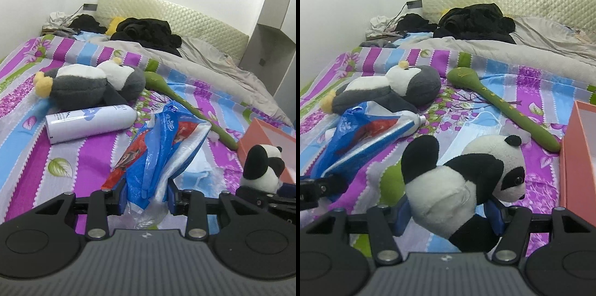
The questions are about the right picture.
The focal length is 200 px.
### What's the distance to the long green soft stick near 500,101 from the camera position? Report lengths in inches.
About 20 in

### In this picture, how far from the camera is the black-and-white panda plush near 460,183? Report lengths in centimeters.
About 12 cm

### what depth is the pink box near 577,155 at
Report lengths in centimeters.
About 25 cm

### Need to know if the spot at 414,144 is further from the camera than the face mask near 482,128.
No

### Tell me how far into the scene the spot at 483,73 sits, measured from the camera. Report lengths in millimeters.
About 658 mm

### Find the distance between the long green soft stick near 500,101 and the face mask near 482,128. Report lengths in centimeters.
About 11 cm

